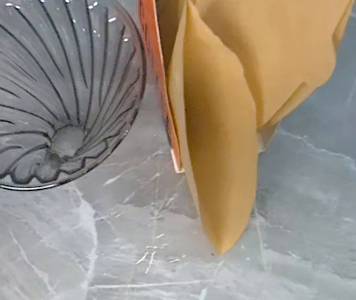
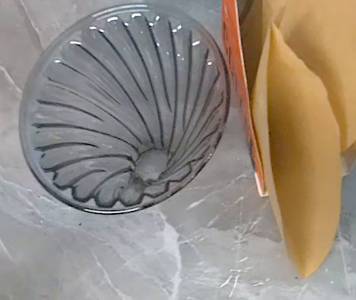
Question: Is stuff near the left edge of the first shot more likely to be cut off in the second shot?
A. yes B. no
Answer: B. no

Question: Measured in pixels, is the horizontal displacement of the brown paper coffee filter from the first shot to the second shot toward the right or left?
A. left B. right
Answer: B. right

